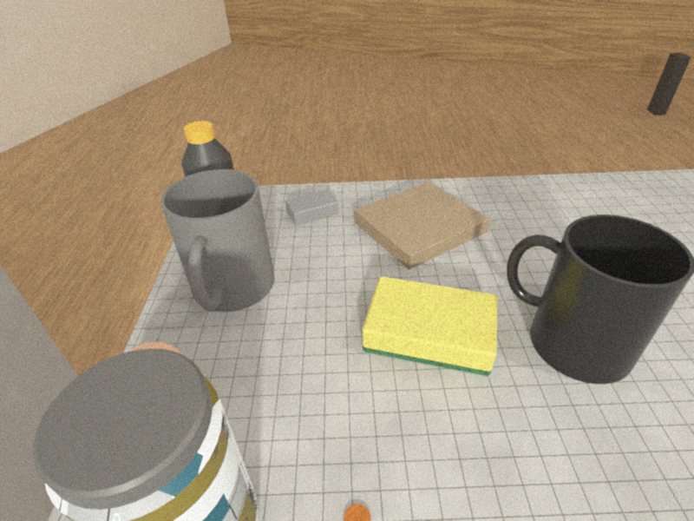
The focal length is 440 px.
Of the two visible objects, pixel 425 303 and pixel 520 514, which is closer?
pixel 520 514

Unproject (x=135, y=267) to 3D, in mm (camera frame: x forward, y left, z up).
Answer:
(1672, 796, -25)

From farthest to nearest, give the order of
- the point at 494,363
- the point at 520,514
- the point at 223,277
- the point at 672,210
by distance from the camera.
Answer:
the point at 672,210 → the point at 223,277 → the point at 494,363 → the point at 520,514

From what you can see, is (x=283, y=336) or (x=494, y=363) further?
(x=283, y=336)

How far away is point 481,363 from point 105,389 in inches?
10.82

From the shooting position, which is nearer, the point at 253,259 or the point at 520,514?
the point at 520,514

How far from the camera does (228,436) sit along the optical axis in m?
0.23

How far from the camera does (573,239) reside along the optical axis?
14.50 inches

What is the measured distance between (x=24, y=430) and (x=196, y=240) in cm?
66.0

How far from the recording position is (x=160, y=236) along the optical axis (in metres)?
1.82

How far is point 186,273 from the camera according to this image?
42.7cm

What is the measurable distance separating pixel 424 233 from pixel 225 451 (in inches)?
13.30

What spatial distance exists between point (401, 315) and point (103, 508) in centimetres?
26.1

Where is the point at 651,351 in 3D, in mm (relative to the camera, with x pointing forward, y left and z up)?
(391, -269, -80)

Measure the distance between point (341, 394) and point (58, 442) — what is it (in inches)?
8.41

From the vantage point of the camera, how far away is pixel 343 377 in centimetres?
37.9

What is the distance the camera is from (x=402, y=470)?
0.32 meters

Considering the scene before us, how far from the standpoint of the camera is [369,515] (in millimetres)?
293

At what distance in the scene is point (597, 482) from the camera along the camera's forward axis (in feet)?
1.01

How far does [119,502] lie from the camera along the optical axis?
182mm

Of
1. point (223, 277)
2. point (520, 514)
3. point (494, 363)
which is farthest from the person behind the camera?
point (223, 277)

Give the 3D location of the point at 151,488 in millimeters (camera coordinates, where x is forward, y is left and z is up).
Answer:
(185, 82, -95)

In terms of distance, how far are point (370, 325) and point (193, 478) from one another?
209 mm
